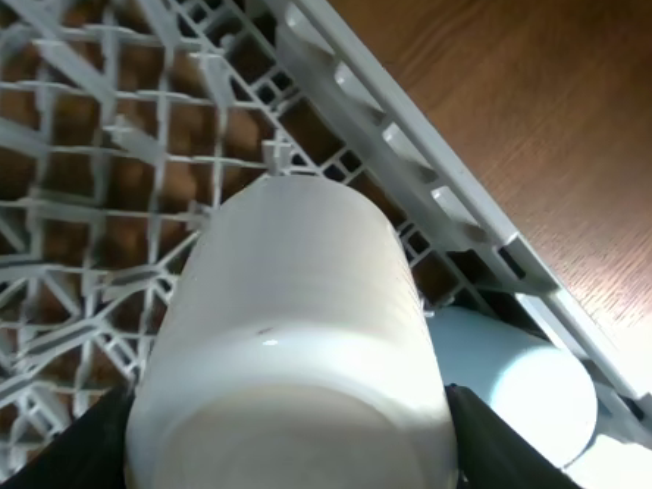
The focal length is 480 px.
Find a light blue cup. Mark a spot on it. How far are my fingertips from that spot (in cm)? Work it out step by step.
Where the fingertips would meet: pixel (285, 413), depth ≈ 9.5 cm
Light blue cup: pixel (511, 386), depth ≈ 19.8 cm
Ahead = object depth − fingertip depth = 19.8 − 9.5 = 10.3 cm
Right of the fingertips ≈ 9.5 cm
Down from the fingertips ≈ 2.8 cm
Straight-line distance = √(ahead² + right² + down²) = √(10.3² + 9.5² + 2.8²) = 14.3 cm
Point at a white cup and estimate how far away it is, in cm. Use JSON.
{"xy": [291, 328], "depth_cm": 7.0}
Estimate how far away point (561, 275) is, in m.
0.32
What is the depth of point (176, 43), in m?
0.31
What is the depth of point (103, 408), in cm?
7.7
